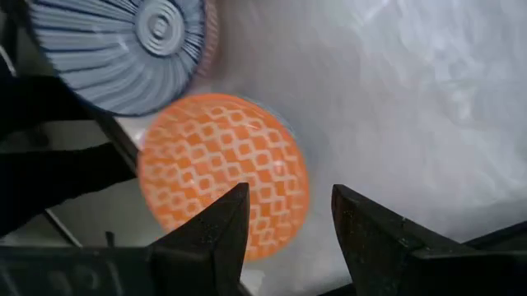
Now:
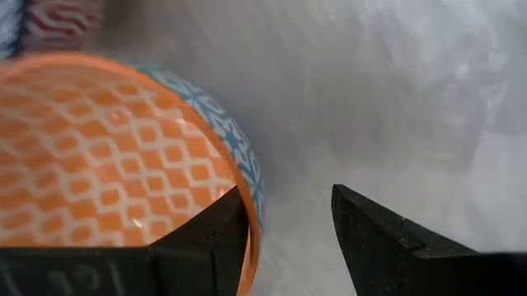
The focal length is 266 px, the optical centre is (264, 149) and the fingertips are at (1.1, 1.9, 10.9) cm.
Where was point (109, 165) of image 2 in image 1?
[202, 162]
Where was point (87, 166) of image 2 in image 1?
[190, 163]
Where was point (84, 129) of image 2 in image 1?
[189, 140]
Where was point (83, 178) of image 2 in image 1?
[188, 171]
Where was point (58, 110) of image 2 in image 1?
[179, 129]
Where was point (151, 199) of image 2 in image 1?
[230, 182]
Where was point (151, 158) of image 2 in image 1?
[229, 154]
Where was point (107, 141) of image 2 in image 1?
[201, 146]
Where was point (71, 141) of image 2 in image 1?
[182, 148]
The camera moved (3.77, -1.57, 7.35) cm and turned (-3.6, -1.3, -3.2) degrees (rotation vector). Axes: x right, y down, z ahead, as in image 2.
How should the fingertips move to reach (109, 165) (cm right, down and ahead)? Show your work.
Match in image 1: (202, 162)
Lens distortion: small
Without the rotation = (202, 162) rotated by (3.6, 1.3, 3.2) degrees = (208, 142)
Shift in x = 208 - 109 = 99 px
Pixels from centre = 208 - 264 = -56 px
Depth = (focal length * move right - pixels from centre * move ahead) / shift = (266 * 3.77 - (-56) * 7.35) / 99 = (1002.82 - (-411.6)) / 99 = 1414.42 / 99 = 14.3 cm
Right of the camera = (x - centre x) * depth / focal length = (109 - 264) * 14.3 / 266 = -8.3 cm
Down from the camera = (y - centre y) * depth / focal length = (165 - 149) * 14.3 / 266 = 0.9 cm
From the fingertips = (right, down, depth) - fingertips = (-8.3, 0.9, 14.3) - (1.1, 1.9, 10.9) = (-9.4, -1.0, 3.4) cm
If I closed now, would that point be between the fingertips? no
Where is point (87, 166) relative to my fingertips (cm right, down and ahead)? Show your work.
Match in image 1: (190, 163)
Lens distortion: small
Without the rotation = (190, 163) rotated by (3.6, 1.3, 3.2) degrees = (196, 142)
Shift in x = 196 - 87 = 109 px
Pixels from centre = 196 - 264 = -68 px
Depth = (focal length * move right - pixels from centre * move ahead) / shift = (266 * 3.77 - (-68) * 7.35) / 109 = (1002.82 - (-499.8)) / 109 = 1502.62 / 109 = 13.8 cm
Right of the camera = (x - centre x) * depth / focal length = (87 - 264) * 13.8 / 266 = -9.2 cm
Down from the camera = (y - centre y) * depth / focal length = (166 - 149) * 13.8 / 266 = 0.9 cm
From the fingertips = (right, down, depth) - fingertips = (-9.2, 0.9, 13.8) - (1.1, 1.9, 10.9) = (-10.3, -1.0, 2.9) cm
If I closed now, would that point be between the fingertips? no
